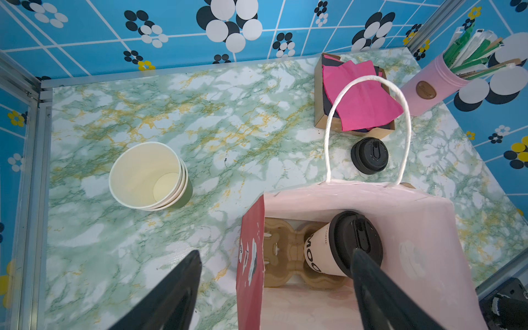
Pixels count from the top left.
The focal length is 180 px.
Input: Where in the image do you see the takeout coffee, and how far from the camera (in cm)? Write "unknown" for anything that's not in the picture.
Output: <342, 237>, 25.8 centimetres
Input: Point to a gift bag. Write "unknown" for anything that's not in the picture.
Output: <414, 217>
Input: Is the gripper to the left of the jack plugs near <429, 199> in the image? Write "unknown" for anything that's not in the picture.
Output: unknown
